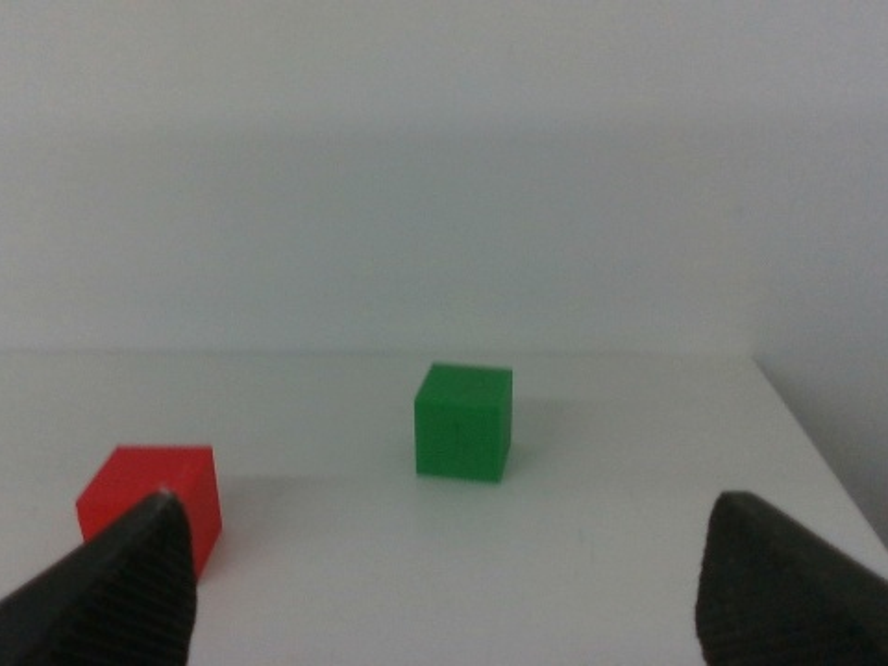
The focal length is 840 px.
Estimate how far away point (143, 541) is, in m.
0.099
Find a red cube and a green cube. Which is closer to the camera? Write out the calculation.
Red cube: pixel (160, 468), depth ≈ 41.5 cm
Green cube: pixel (465, 420), depth ≈ 47.6 cm
Compare the depths: 41.5 < 47.6
Closer to the camera: red cube
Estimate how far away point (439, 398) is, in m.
0.480
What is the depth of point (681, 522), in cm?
45.4
